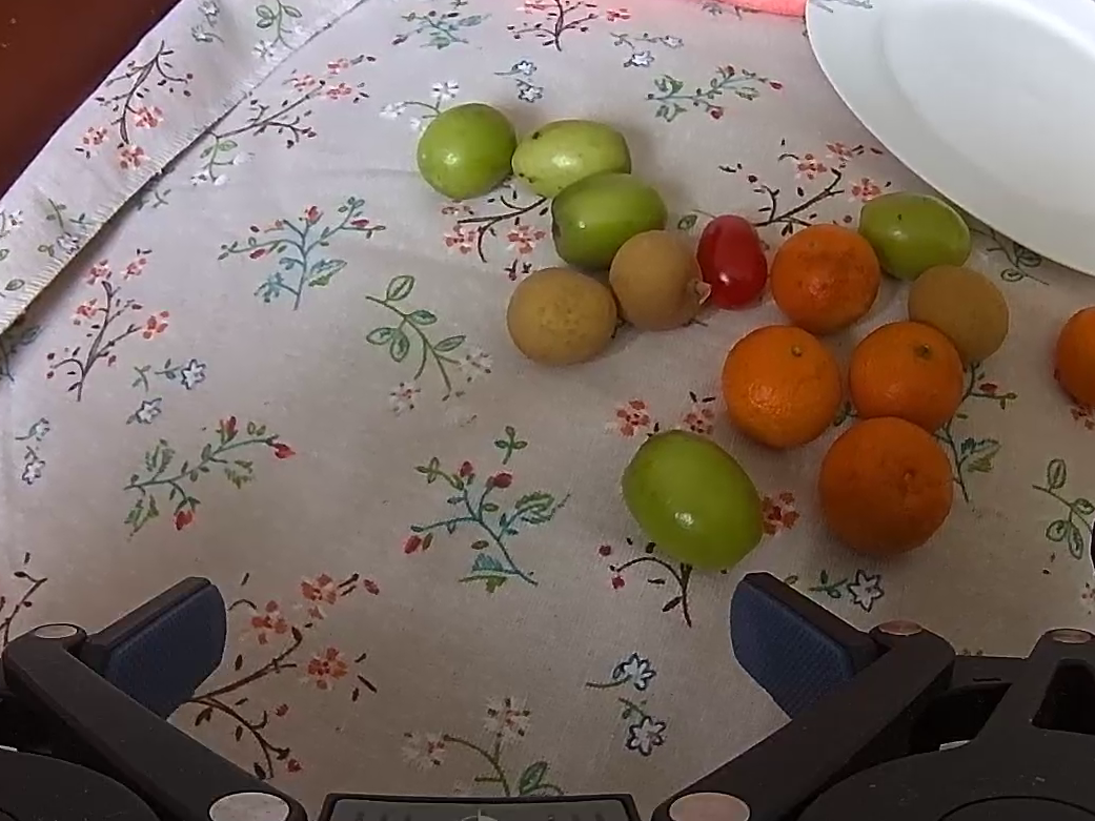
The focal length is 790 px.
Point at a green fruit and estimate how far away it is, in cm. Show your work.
Pixel: (693, 500)
Endpoints: (640, 447), (746, 553)
Size in pixels = √((746 − 640)² + (553 − 447)²) = 150 px
Physical size ≈ 3.6 cm
Distance from the camera = focal length × physical size / size in pixels = 790 × 3.6 / 150 = 19.0 cm
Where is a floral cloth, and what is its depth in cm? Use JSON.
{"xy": [220, 344], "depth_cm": 24.4}
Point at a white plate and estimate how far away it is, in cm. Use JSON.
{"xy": [992, 78], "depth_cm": 25.6}
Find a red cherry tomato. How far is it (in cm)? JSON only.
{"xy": [729, 248], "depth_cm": 21.4}
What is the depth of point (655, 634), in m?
0.182
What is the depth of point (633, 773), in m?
0.166
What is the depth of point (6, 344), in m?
0.267
